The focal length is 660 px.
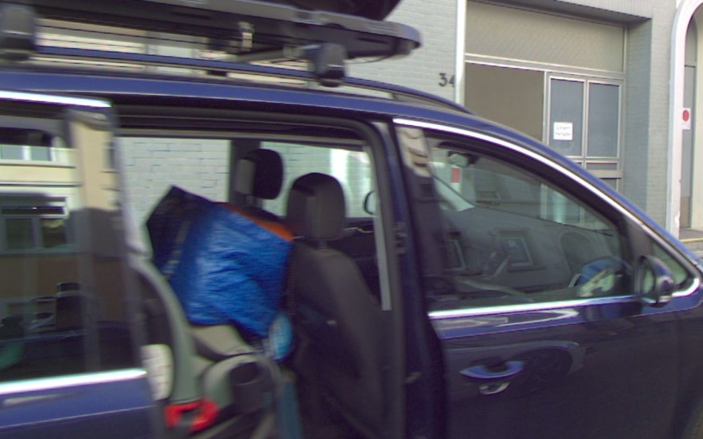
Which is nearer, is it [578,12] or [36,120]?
[36,120]

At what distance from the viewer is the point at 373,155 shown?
181 cm

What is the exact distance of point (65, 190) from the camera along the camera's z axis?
1.35 metres

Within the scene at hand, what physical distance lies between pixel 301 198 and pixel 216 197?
1.11 meters

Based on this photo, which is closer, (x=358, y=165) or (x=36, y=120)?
(x=36, y=120)

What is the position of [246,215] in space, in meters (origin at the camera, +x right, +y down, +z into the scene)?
(-0.41, -0.02, 2.70)

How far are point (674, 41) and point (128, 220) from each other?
7.53 metres

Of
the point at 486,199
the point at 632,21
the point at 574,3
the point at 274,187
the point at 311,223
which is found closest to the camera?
the point at 311,223

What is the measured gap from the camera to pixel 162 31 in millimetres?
1857

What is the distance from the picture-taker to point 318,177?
205 centimetres

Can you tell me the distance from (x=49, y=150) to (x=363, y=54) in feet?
3.43

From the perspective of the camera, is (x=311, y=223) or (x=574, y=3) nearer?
(x=311, y=223)

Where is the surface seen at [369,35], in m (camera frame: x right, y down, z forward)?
(0.06, -0.57, 2.07)

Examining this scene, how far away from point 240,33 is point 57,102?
61 cm

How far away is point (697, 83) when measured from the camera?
29.3 ft

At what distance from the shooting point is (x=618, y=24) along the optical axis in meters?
7.78

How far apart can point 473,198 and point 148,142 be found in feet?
7.96

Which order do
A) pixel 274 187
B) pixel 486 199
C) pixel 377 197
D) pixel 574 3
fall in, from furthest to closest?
pixel 574 3 → pixel 486 199 → pixel 274 187 → pixel 377 197

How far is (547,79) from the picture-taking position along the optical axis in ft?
24.4

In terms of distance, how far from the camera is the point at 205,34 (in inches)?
76.1

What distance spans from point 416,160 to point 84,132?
2.86 ft

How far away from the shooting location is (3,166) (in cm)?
136

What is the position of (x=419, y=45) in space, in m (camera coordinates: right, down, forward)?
(0.65, -1.59, 6.14)
